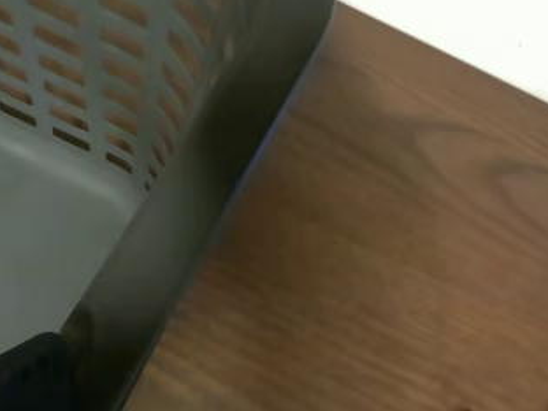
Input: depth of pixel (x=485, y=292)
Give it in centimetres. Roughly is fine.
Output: Roughly 43 centimetres.
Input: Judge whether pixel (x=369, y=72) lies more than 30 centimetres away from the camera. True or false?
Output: True.
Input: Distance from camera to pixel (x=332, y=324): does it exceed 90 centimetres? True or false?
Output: False.
